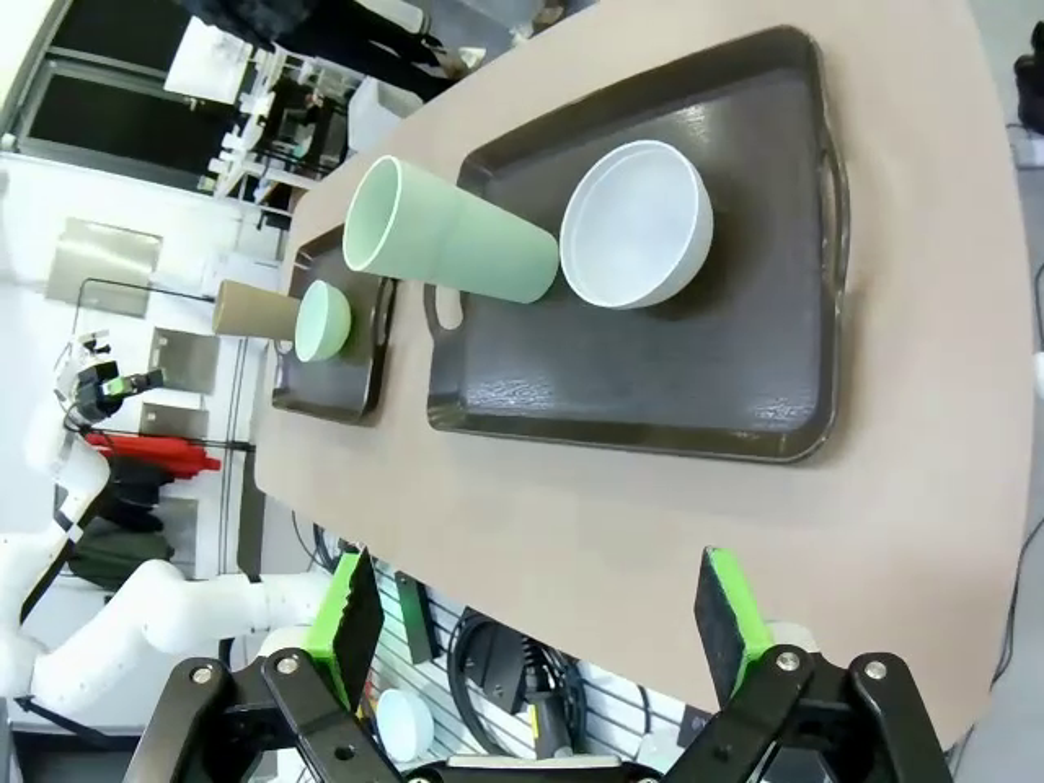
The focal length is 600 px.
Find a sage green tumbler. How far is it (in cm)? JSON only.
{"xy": [415, 227], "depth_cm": 38.5}
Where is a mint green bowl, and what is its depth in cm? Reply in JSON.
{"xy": [323, 317], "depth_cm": 72.5}
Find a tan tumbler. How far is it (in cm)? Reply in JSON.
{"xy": [248, 310], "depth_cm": 81.1}
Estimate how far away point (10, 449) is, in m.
2.825
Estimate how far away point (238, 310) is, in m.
0.803
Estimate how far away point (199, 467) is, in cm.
352.1
